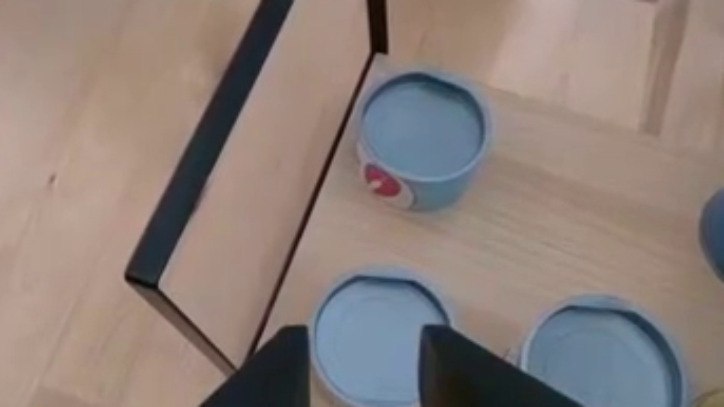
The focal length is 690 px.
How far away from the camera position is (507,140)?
371 mm

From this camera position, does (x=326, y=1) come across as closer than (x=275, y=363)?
No

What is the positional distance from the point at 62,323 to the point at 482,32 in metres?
0.309

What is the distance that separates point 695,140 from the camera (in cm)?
42.3

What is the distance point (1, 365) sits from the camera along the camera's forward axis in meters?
0.337

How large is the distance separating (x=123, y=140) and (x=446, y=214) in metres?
0.196

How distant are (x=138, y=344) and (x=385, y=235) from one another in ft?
0.470

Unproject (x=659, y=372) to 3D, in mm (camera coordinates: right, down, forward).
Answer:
(114, 65, 266)

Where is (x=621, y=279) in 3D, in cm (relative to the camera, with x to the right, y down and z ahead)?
(12.7, 3.8, 34.1)

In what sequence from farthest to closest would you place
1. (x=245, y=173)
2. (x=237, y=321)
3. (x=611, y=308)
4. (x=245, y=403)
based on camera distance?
(x=245, y=173) → (x=237, y=321) → (x=611, y=308) → (x=245, y=403)

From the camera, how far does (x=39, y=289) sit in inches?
14.02

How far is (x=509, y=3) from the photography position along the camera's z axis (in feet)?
1.497

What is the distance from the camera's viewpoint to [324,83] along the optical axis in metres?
0.422

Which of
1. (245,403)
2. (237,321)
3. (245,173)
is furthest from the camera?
(245,173)

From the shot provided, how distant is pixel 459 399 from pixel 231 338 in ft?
0.933

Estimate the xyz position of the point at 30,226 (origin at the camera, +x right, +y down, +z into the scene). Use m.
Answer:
(-0.189, 0.013, 0.371)

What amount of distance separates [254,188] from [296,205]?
2.7cm

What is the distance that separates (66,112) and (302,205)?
6.19 inches

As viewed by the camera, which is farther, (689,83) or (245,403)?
(689,83)

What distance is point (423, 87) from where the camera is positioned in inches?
13.64

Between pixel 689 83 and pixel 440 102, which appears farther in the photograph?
pixel 689 83

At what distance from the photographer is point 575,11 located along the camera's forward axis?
45.8 cm

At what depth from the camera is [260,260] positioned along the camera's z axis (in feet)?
1.221
